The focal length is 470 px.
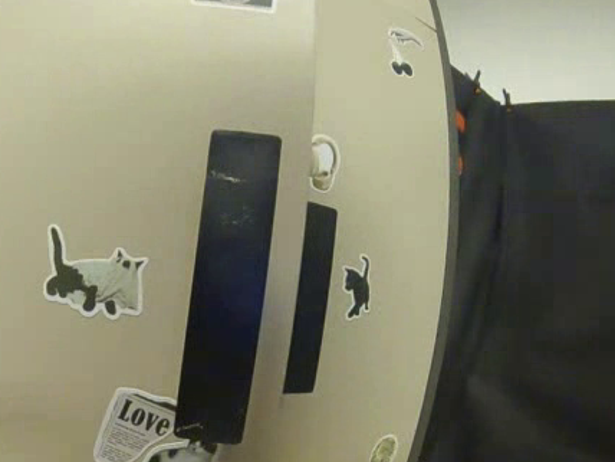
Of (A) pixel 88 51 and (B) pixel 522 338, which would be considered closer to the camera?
(A) pixel 88 51

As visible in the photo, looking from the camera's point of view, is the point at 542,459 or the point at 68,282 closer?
the point at 68,282

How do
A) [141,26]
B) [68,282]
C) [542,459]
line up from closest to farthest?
[68,282] < [141,26] < [542,459]

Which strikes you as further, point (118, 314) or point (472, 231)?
point (472, 231)

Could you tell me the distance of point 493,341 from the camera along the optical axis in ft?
2.755

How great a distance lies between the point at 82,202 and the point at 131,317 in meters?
0.069

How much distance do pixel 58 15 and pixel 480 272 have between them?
837 millimetres

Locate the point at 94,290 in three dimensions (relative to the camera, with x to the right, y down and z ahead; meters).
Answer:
(-0.101, 0.030, 0.199)

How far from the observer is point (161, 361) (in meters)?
0.204

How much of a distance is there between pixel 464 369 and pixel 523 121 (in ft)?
2.058

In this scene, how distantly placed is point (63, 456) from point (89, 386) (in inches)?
1.88

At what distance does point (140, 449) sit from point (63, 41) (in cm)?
25.5

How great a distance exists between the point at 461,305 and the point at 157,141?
742 millimetres

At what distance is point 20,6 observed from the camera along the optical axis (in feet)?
0.675

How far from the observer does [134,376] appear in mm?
199

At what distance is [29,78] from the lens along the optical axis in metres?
0.203

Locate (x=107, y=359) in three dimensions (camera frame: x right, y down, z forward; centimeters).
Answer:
(-9.5, 6.8, 19.6)

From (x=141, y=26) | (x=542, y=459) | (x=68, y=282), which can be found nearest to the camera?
(x=68, y=282)

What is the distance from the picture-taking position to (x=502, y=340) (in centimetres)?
82.9

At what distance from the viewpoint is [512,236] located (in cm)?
88.6

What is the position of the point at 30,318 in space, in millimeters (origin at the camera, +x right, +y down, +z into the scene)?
(-131, 44, 187)

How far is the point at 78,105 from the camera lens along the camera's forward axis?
209 mm

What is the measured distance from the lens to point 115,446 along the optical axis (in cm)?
19.0
